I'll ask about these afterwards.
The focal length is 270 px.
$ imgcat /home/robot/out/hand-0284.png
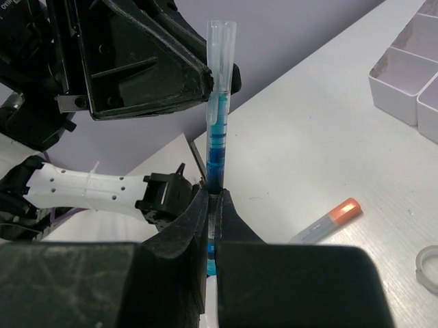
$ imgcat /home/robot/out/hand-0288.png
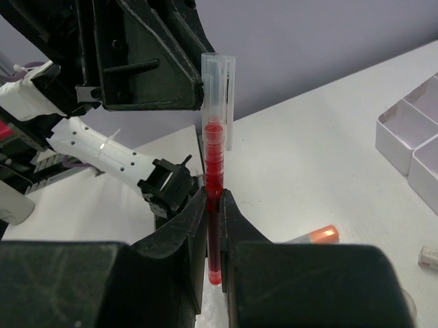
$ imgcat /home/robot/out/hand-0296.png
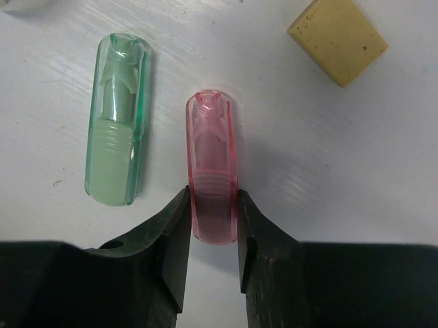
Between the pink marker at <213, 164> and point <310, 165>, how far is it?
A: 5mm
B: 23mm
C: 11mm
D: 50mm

D

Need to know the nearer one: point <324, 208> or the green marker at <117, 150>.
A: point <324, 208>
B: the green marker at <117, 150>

B

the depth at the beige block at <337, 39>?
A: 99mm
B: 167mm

A

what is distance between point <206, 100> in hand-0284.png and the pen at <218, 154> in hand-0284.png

27mm

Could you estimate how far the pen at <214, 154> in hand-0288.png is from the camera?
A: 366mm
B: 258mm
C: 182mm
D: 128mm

D

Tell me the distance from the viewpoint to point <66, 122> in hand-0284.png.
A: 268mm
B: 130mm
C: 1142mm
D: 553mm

A

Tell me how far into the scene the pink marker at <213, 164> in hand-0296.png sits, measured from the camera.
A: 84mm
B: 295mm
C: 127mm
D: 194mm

C

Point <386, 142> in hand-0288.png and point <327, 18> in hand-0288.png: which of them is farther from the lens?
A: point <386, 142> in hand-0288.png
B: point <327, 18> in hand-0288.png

B

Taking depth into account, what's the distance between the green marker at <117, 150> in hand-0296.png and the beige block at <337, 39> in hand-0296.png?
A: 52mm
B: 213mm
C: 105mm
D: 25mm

C

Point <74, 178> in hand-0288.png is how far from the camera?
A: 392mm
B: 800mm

B

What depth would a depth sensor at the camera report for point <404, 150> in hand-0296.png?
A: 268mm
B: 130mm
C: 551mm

B

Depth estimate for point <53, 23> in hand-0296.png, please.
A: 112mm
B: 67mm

A

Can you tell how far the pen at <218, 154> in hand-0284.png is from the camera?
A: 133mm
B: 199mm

A

